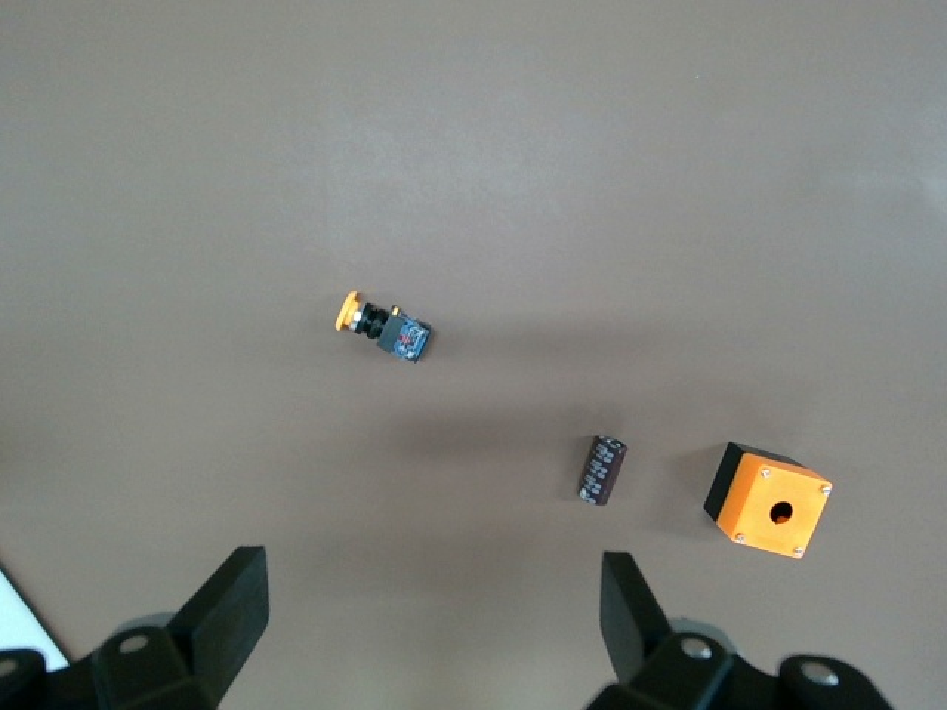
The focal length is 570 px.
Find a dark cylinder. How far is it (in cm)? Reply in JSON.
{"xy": [607, 454], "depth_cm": 53.8}
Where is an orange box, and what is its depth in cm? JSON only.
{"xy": [767, 499], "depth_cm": 51.1}
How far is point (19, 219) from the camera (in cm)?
50.6
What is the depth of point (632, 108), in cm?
50.1
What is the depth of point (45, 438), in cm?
54.5
